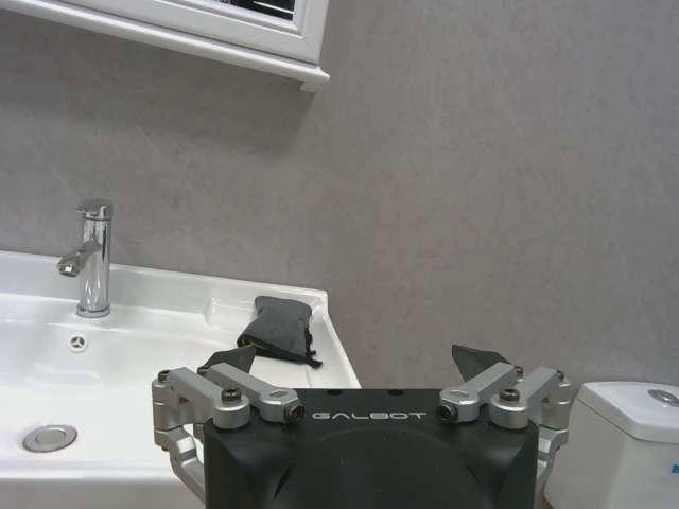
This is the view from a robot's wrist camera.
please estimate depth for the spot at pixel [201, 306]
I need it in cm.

74.4 cm

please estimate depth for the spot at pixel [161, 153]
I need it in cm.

70.5 cm

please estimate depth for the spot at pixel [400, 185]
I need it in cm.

80.2 cm

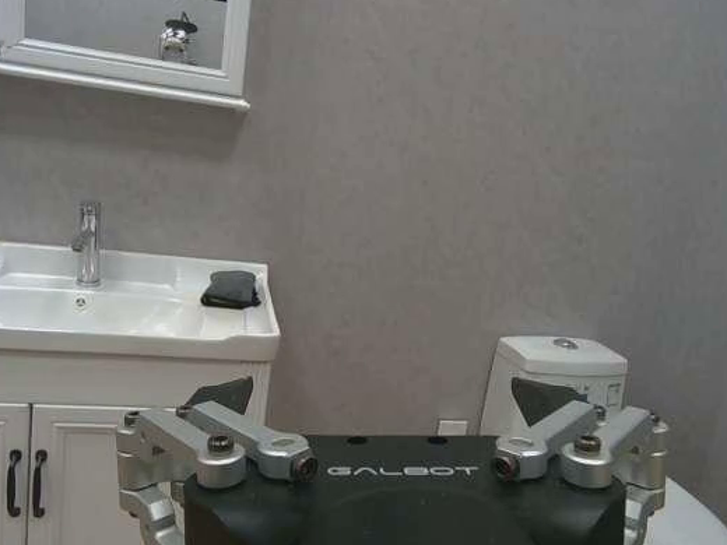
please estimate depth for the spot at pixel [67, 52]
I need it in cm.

104.3 cm

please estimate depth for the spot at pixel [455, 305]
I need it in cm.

147.8 cm

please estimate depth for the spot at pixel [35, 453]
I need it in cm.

86.9 cm

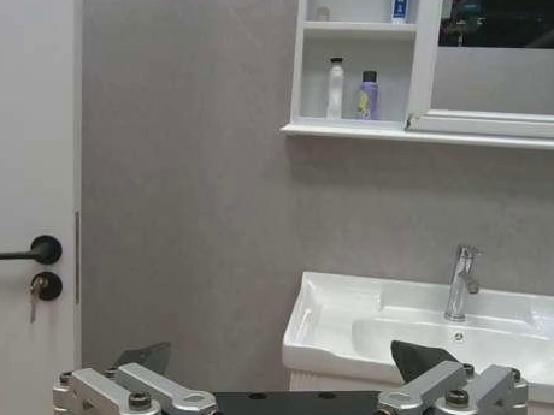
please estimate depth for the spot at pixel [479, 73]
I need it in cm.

27.3 cm

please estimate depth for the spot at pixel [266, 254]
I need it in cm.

29.4 cm

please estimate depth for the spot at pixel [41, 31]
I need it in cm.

23.1 cm

